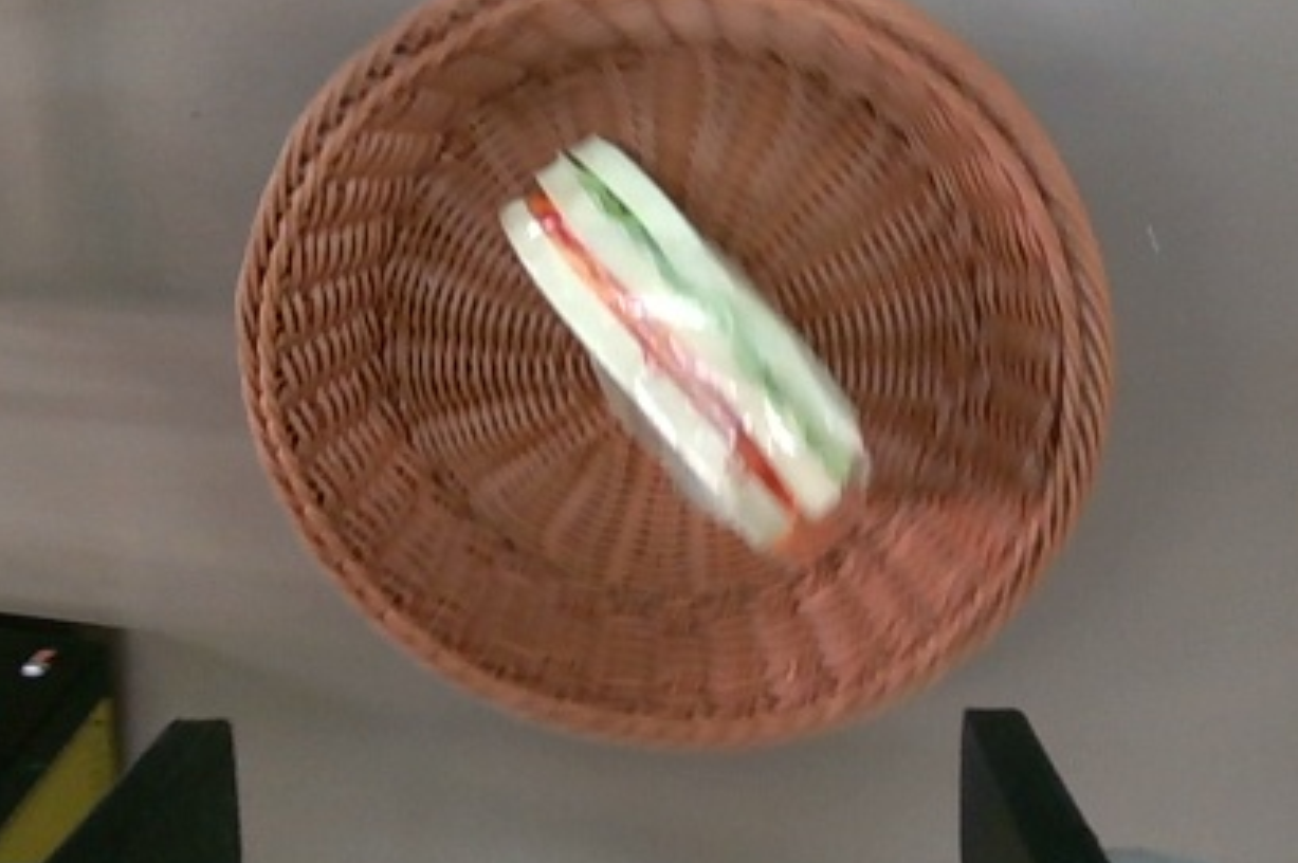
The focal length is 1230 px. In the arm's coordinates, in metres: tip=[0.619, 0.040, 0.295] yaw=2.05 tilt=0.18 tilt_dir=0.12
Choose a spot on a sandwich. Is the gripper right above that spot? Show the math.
Sandwich: pixel (680, 341)
Spot straight below the gripper: (693, 162)
Offset right in the picture: about 0.000 m
Offset up in the picture: about -0.037 m
Picture right, in the arm's axes = (cos(yaw), sin(yaw)) = (cos(2.05), sin(2.05)) = (-0.461, 0.887)
Picture up, in the arm's axes = (-sin(yaw), cos(yaw)) = (-0.887, -0.461)
Move = offset right * picture right + offset up * picture up = 0.000 * (-0.461, 0.887) + (-0.037) * (-0.887, -0.461) = (0.033, 0.017) m
Target = tip + move = (0.619, 0.040) + (0.033, 0.017) = (0.652, 0.057) m
Length of the move = sqrt(0.033^2 + 0.017^2) = 0.037 m
Lined up (within 0.02 m)? 0.037 >= 0.02, so no
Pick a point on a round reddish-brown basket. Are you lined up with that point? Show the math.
Round reddish-brown basket: pixel (388, 550)
Spot straight below the gripper: (693, 162)
Offset right in the picture: about -0.114 m
Offset up in the picture: about -0.141 m
Picture right, in the arm's axes = (cos(yaw), sin(yaw)) = (cos(2.05), sin(2.05)) = (-0.461, 0.887)
Picture up, in the arm's axes = (-sin(yaw), cos(yaw)) = (-0.887, -0.461)
Move = offset right * picture right + offset up * picture up = -0.114 * (-0.461, 0.887) + (-0.141) * (-0.887, -0.461) = (0.178, -0.036) m
Target = tip + move = (0.619, 0.040) + (0.178, -0.036) = (0.797, 0.004) m
Length of the move = sqrt(0.178^2 + (-0.036)^2) = 0.182 m
Lined up (within 0.02 m)? 0.182 >= 0.02, so no
